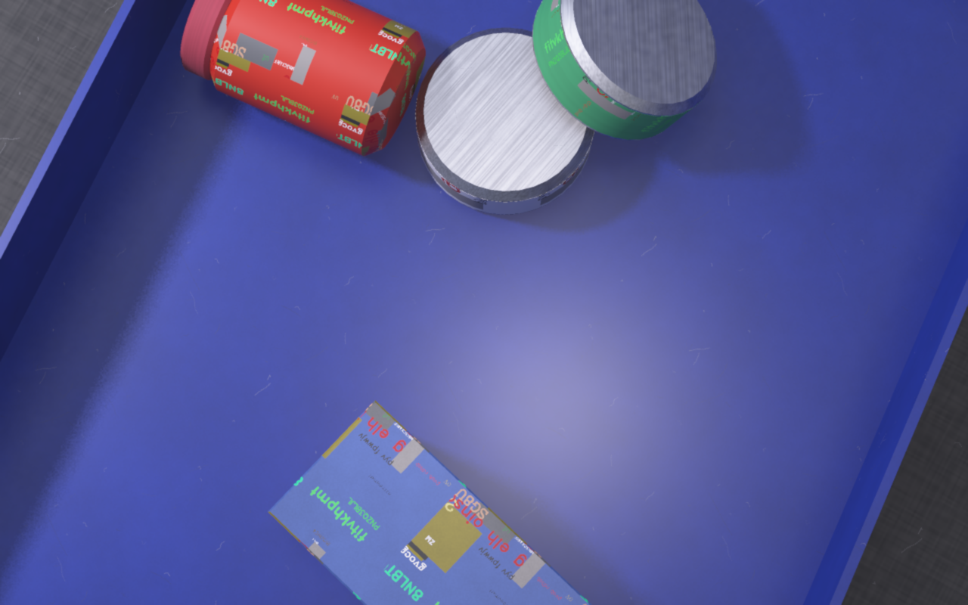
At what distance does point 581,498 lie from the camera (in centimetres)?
89.1

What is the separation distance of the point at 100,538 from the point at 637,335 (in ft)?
0.886

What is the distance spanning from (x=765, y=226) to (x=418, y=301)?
17.1 cm

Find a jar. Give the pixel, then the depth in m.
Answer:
(309, 64), 0.865 m

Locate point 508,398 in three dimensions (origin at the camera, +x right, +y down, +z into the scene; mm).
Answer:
(12, 46, 899)

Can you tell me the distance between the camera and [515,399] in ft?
2.950

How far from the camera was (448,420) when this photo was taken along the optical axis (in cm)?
89.7

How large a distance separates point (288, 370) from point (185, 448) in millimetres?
60

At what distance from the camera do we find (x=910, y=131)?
0.924 m

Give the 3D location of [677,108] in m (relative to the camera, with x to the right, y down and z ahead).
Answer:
(0.089, -0.089, 0.870)

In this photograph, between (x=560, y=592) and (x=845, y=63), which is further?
(x=845, y=63)

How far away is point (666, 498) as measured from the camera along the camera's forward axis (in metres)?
0.891

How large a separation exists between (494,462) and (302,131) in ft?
0.610

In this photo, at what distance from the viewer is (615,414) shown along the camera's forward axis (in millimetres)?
898

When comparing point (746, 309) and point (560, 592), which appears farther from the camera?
point (746, 309)

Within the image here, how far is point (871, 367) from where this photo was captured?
0.903m

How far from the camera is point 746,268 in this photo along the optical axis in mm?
911
